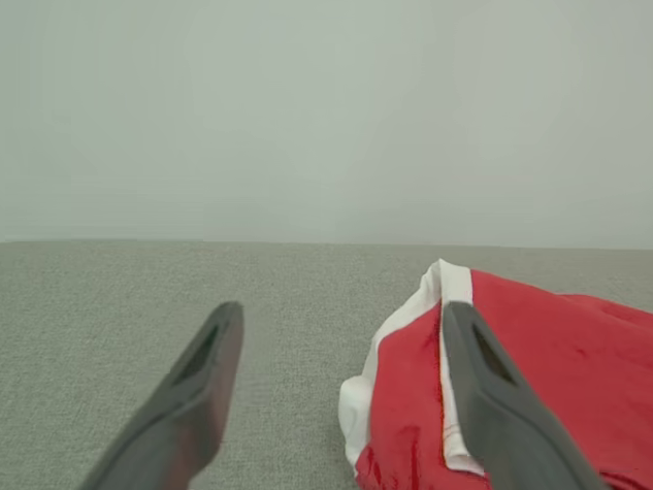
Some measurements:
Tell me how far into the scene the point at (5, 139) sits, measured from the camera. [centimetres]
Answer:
54.0
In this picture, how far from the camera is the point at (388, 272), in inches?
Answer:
15.1
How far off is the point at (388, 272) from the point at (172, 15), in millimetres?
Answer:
342
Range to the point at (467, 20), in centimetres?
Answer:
52.8
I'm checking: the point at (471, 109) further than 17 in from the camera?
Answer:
yep
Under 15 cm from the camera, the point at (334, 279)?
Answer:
nope
